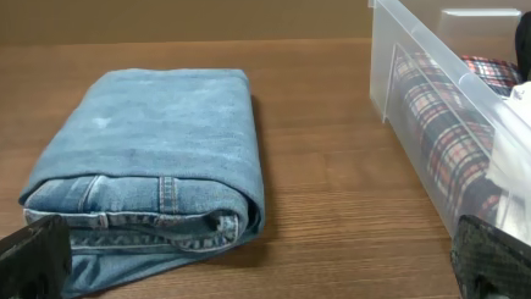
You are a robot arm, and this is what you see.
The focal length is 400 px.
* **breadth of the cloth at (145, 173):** 17.7 centimeters
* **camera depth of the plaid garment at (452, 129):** 27.0 centimeters
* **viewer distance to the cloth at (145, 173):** 28.1 centimeters
